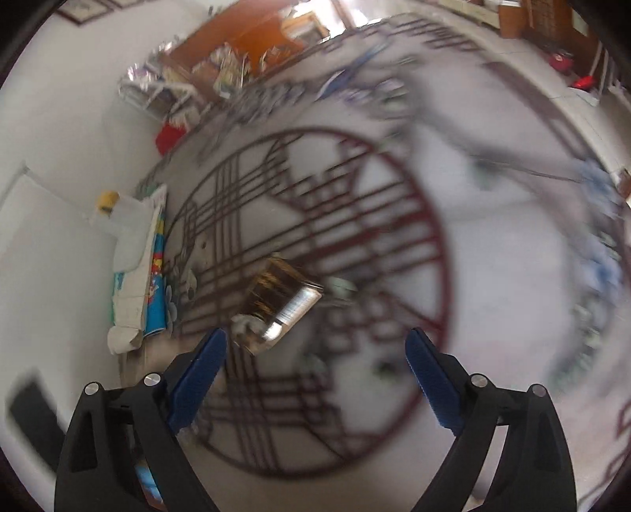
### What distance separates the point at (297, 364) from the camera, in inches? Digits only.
8.0

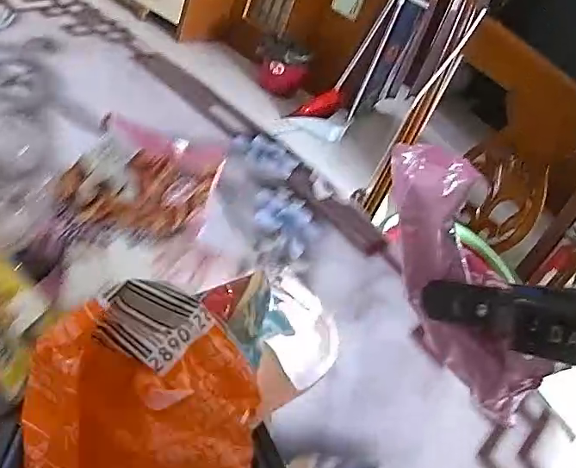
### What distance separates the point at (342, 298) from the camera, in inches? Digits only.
15.7

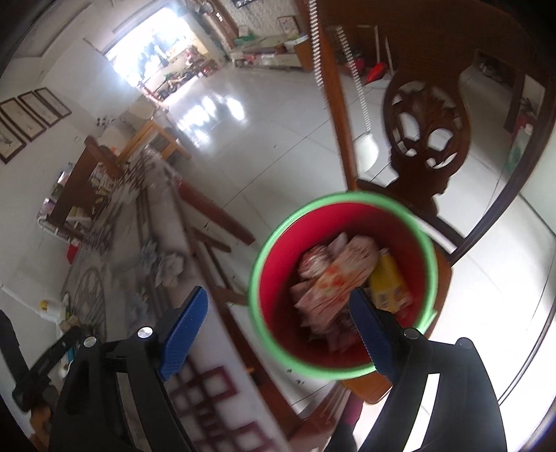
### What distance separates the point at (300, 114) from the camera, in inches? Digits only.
59.1

